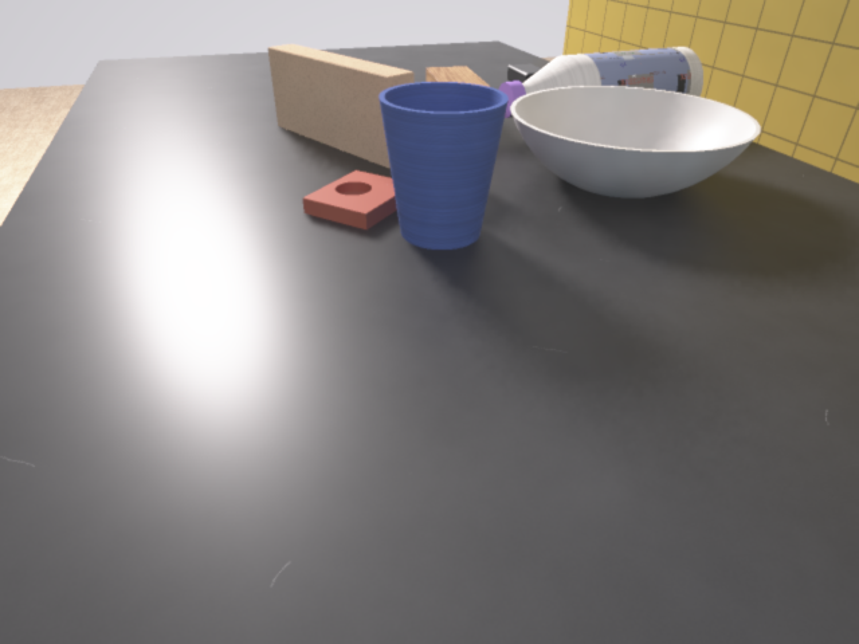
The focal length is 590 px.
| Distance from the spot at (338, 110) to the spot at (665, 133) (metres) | 0.27 |
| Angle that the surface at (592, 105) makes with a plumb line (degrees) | 32 |
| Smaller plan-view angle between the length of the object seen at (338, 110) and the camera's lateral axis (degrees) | 45 |
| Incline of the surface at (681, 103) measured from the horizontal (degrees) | 64 |
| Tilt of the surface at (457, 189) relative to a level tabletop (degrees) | 82 |
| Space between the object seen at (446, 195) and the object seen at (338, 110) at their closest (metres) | 0.08 |
